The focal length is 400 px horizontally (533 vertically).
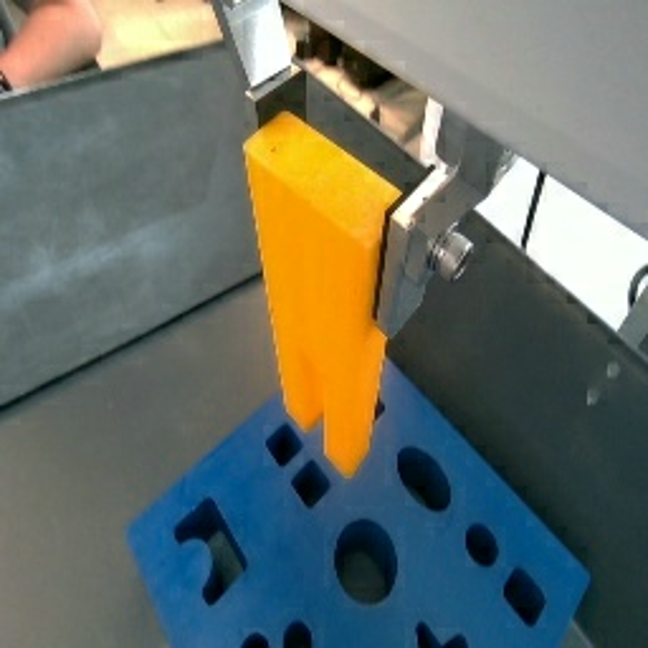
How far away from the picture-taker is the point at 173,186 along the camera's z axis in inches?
17.50

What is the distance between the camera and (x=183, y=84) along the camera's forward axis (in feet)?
1.483

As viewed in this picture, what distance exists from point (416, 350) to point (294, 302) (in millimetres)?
250

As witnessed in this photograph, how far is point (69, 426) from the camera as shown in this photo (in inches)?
14.58

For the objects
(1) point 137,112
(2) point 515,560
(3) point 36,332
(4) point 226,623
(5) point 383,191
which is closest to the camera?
(5) point 383,191

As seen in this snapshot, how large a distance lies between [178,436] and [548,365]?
0.314 m

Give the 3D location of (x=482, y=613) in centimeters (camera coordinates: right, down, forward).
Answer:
(10.7, 14.0, 25.2)

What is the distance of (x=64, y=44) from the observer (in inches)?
28.20

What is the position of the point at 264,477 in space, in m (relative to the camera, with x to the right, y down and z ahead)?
(-0.039, 0.087, 0.297)

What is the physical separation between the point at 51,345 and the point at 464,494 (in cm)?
39.6

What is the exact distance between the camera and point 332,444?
220 millimetres

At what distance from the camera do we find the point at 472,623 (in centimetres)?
24.9

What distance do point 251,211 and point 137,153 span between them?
0.133 meters

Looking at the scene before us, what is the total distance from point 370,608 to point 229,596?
92 millimetres

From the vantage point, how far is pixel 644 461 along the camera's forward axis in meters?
0.248

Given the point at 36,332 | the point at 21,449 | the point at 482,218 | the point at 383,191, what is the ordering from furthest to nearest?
the point at 36,332 > the point at 21,449 > the point at 482,218 > the point at 383,191

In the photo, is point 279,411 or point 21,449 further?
point 21,449

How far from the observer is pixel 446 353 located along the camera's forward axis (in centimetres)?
35.7

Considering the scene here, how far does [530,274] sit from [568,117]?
253 mm

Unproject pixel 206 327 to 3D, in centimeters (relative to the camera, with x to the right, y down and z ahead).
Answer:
(-12.2, 0.3, 43.6)

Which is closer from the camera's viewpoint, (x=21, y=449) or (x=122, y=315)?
(x=21, y=449)

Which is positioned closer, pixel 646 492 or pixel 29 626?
pixel 646 492

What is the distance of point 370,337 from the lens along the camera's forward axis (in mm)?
148
